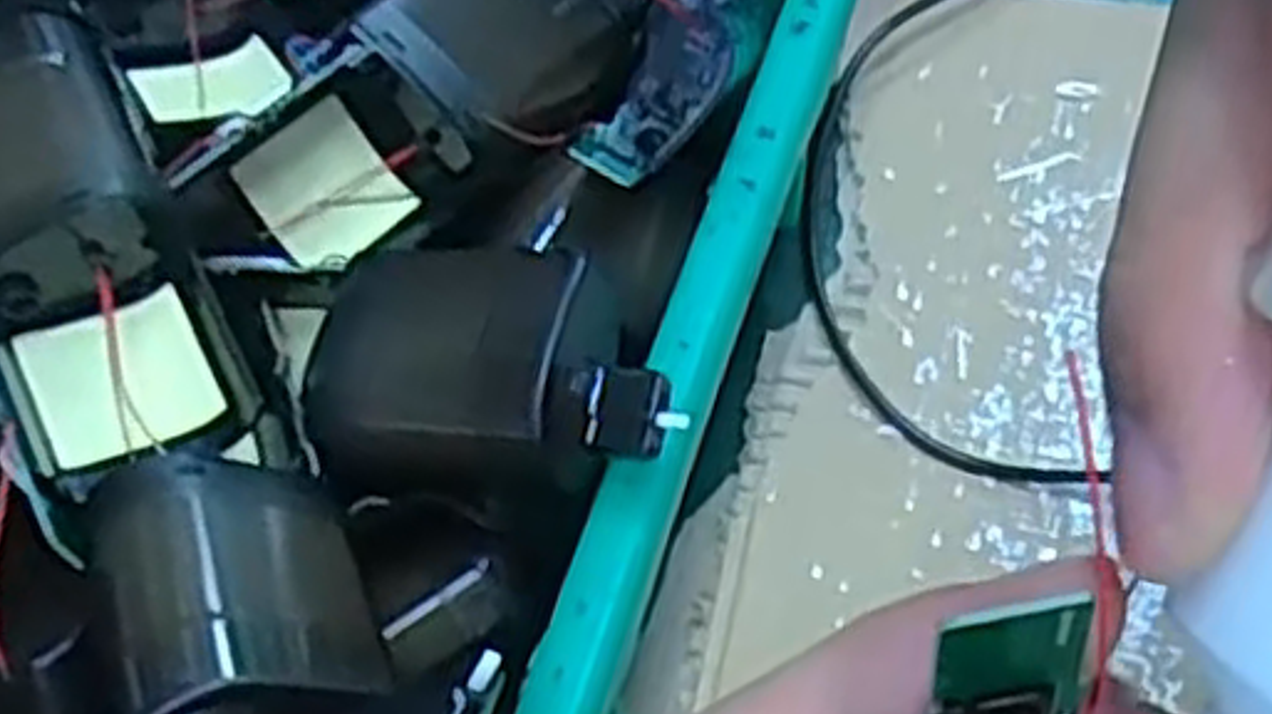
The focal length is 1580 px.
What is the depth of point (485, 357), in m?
0.245
